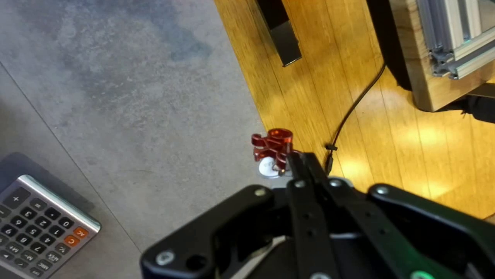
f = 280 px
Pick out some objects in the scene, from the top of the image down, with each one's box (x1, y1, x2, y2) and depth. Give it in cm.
- wooden board: [215, 0, 495, 217], 148.2 cm
- wooden board: [389, 0, 495, 111], 37.2 cm
- black cable: [325, 63, 386, 174], 130.1 cm
- silver calculator: [0, 175, 101, 279], 31.8 cm

